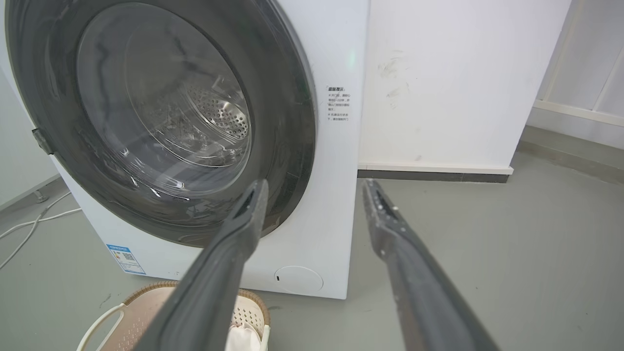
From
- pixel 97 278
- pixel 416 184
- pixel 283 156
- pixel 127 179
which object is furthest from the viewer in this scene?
pixel 416 184

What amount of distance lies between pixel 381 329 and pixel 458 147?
752 millimetres

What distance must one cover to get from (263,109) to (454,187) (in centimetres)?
97.8

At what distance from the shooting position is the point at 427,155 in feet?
3.279

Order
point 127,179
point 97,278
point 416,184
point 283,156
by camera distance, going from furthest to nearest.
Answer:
point 416,184 → point 97,278 → point 127,179 → point 283,156

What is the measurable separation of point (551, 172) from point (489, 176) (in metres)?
0.364

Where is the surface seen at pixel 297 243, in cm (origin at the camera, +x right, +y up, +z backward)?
(-2.7, -14.8, -50.8)

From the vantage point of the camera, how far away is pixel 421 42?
80.0 cm

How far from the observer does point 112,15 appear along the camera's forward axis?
1.038 feet

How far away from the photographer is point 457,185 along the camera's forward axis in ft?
3.357

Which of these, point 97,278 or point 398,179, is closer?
point 97,278

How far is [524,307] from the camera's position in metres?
0.571

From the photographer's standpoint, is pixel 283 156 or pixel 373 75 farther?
pixel 373 75

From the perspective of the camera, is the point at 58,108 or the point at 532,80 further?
the point at 532,80

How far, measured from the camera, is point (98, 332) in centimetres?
55.4

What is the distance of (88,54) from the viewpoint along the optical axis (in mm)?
360

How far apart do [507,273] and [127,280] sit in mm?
1107

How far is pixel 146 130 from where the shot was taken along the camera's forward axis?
473 millimetres

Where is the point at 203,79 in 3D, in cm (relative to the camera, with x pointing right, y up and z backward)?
(-17.5, 15.5, -39.4)

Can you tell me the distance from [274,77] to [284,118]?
52mm

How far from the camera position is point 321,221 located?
0.464 meters

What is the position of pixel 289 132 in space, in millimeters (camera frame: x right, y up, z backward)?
(-27, 54, -323)

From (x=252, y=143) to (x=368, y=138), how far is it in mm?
730
